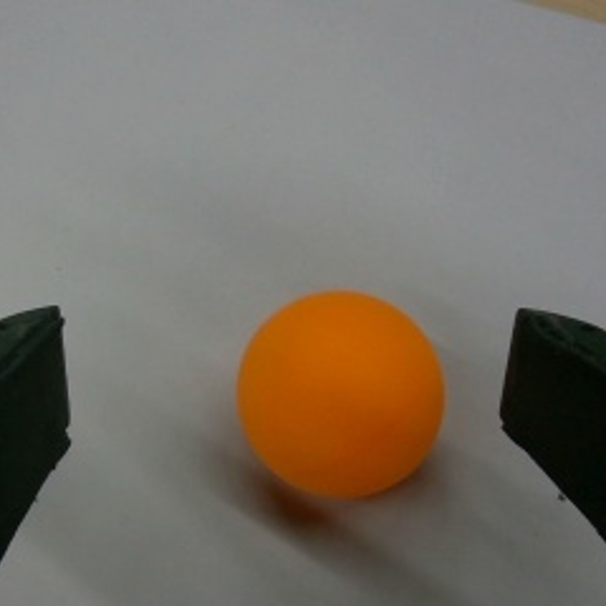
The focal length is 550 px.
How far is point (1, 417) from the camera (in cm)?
6.9
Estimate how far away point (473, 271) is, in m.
0.140
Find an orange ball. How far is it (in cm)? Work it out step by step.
Position in the image: (342, 392)
Edges: (236, 395), (445, 395)
Size in pixels = 445 - 236 = 209 px
True size ≈ 3.8 cm
Depth = focal length · true size / size in pixels = 550 · 3.8 / 209 = 10.0 cm
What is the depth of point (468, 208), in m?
0.149
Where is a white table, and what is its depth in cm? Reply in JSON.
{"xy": [84, 124], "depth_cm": 17.2}
